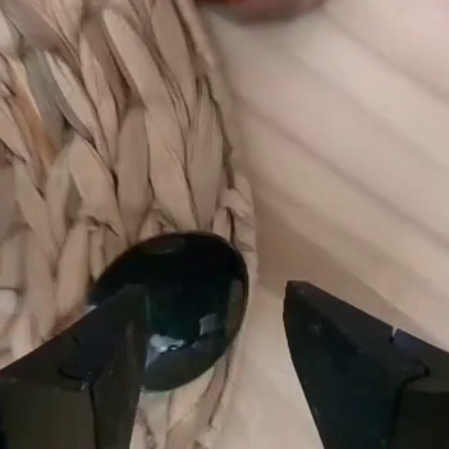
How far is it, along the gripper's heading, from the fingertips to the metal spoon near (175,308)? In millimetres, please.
Approx. 15 mm
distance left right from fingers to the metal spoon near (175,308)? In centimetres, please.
1.2 cm left
